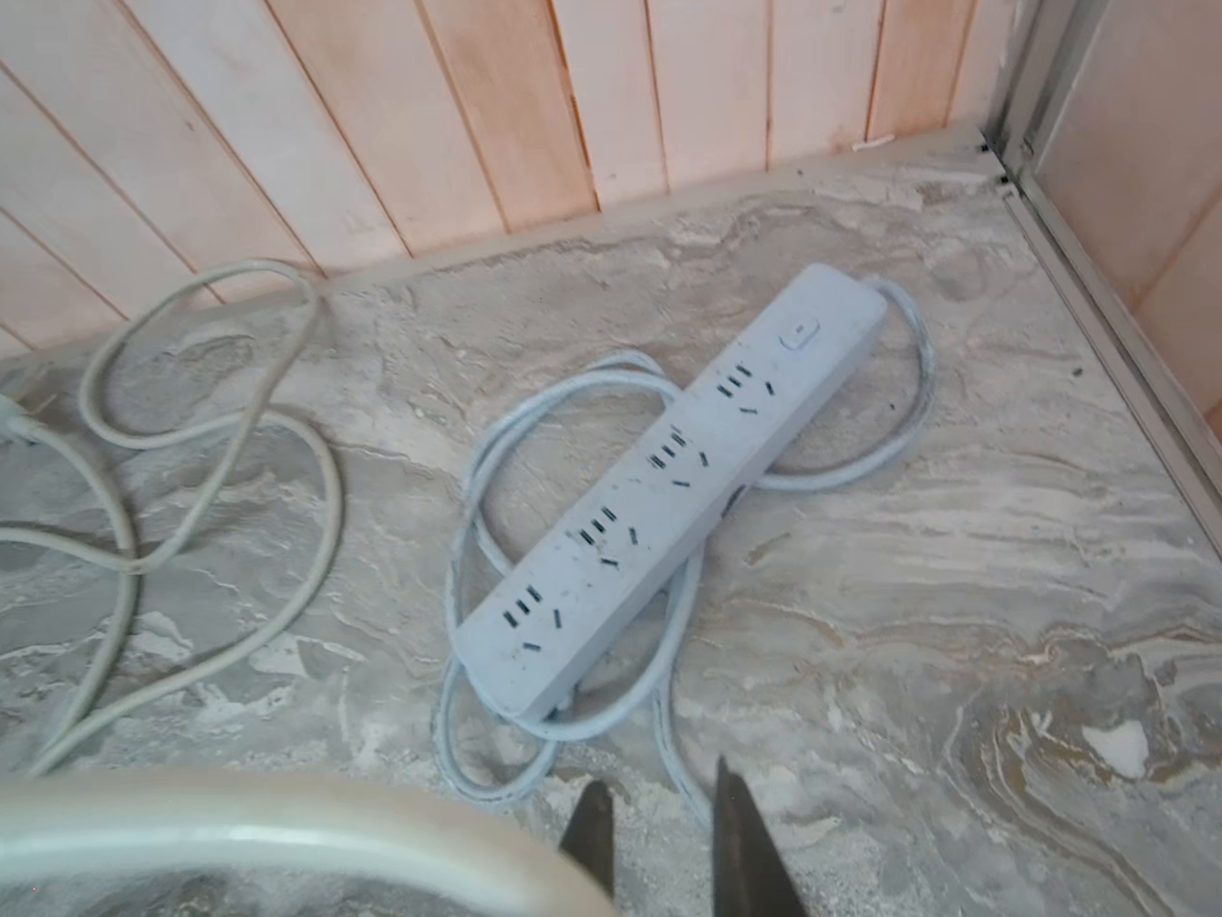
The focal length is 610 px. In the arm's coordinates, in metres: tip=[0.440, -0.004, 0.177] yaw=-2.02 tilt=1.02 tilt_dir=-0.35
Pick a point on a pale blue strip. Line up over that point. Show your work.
Pale blue strip: pixel (673, 494)
Going straight down, the gripper lands at: (736, 845)
Error right in the picture ≈ -0.018 m
Error up in the picture ≈ 0.116 m
Picture right, in the arm's axes = (cos(yaw), sin(yaw)) = (cos(-2.02), sin(-2.02)) = (-0.434, -0.901)
Picture up, in the arm's axes = (-sin(yaw), cos(yaw)) = (0.901, -0.434)
Move = error right * picture right + error up * picture up = -0.018 * (-0.434, -0.901) + 0.116 * (0.901, -0.434) = (0.112, -0.034) m
Goal = tip + move = (0.440, -0.004) + (0.112, -0.034) = (0.552, -0.038) m
Length of the move = sqrt(0.112^2 + (-0.034)^2) = 0.117 m
Already lined up (within 0.02 m)? 0.117 >= 0.02, so no
